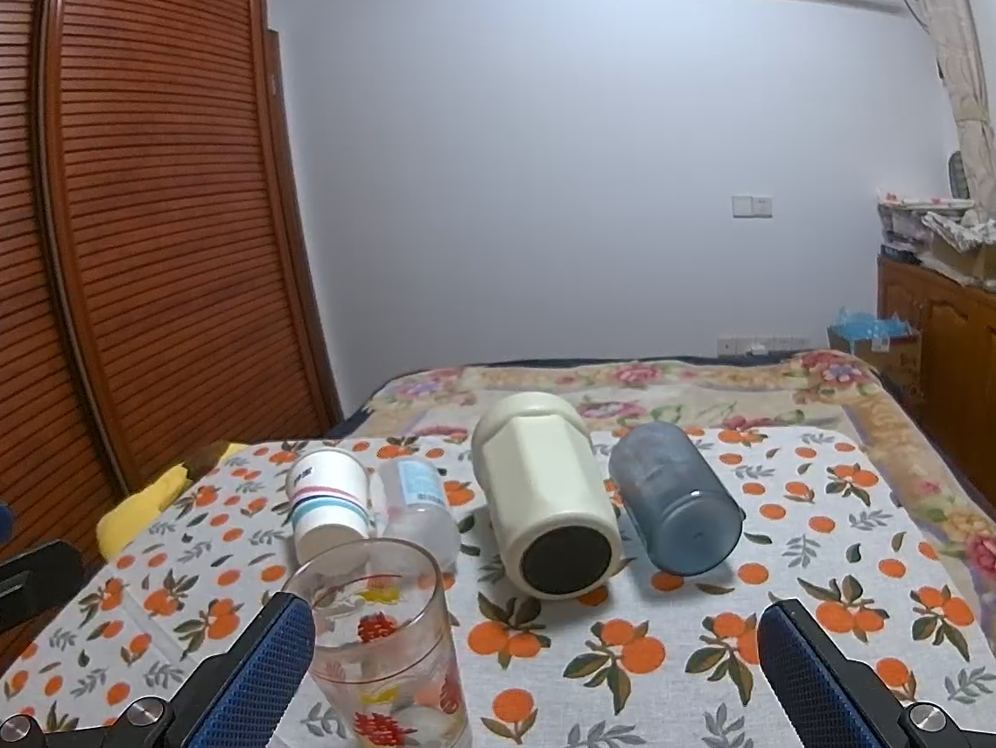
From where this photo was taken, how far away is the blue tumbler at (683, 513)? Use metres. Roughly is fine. The camera is 0.31 metres from the blue tumbler at (683, 513).
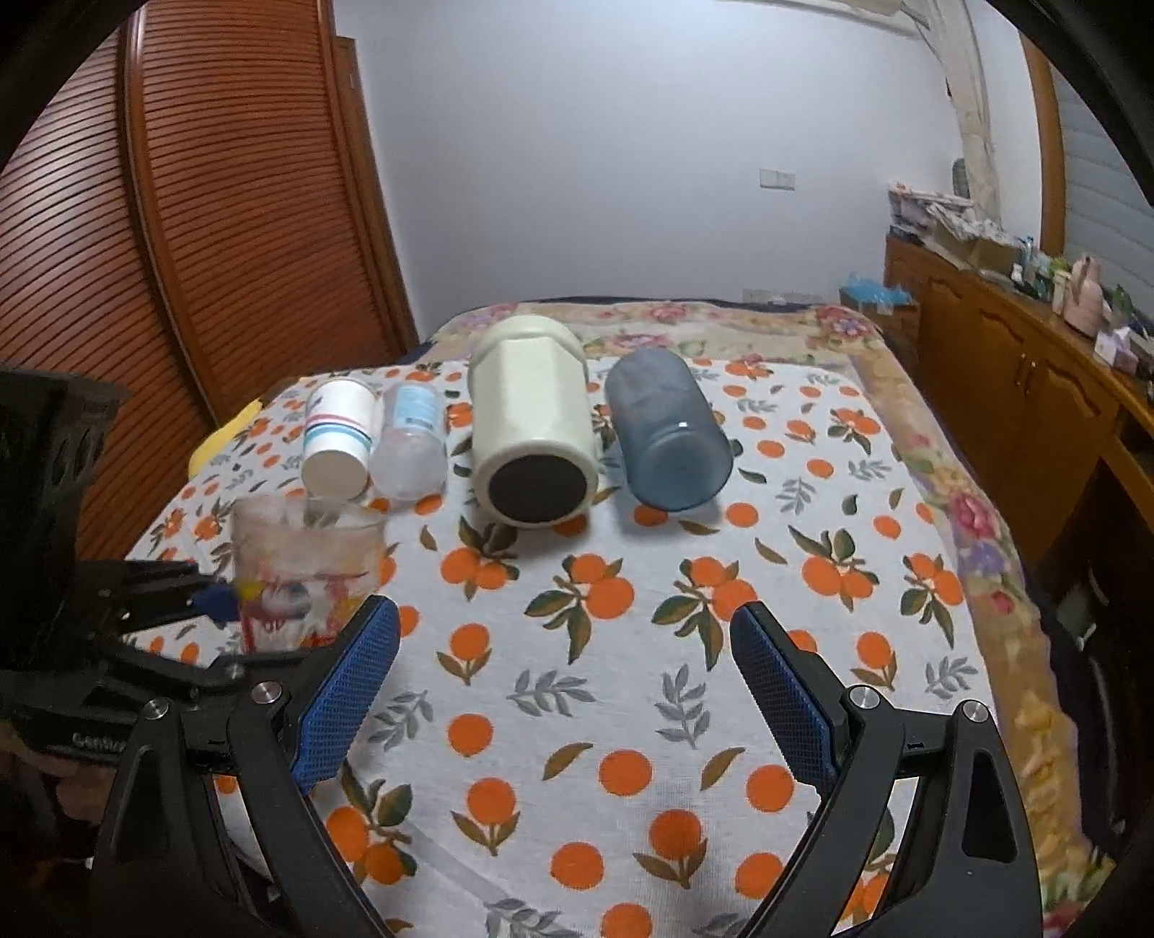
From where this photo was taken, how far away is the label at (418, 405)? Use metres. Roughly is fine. The camera is 0.30 metres from the label at (418, 405).
